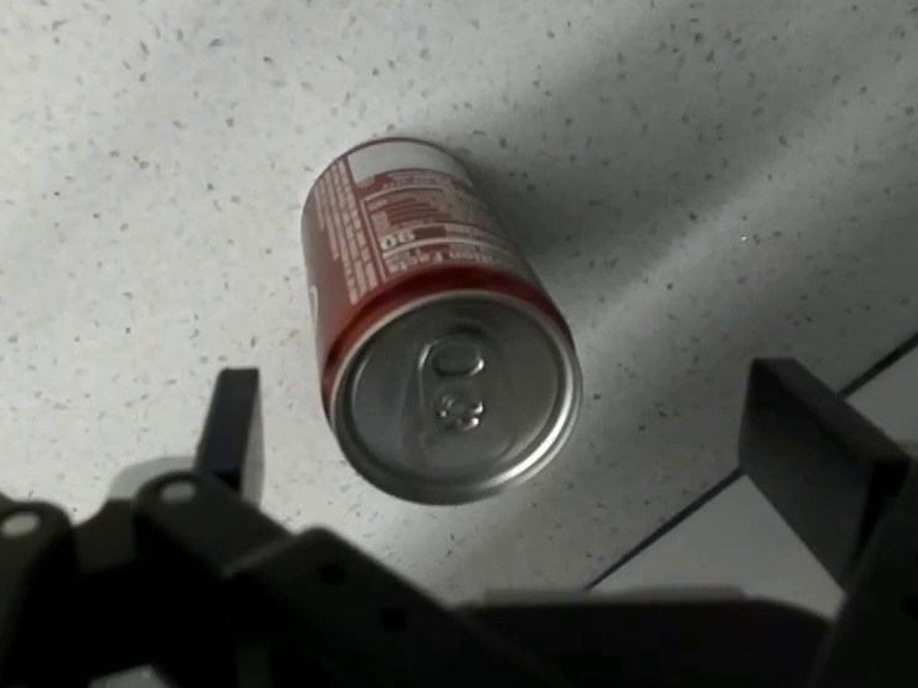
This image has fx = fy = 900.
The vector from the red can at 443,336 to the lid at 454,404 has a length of 0.016 m.
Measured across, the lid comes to 0.052 m.
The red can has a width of 0.048 m.
